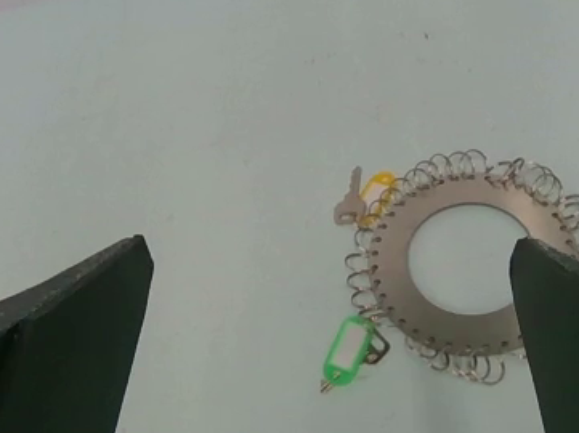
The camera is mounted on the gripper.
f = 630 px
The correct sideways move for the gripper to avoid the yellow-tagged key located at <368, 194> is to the left.
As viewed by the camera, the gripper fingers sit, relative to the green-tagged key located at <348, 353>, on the left.
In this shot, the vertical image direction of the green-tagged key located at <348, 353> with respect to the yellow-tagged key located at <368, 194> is down.
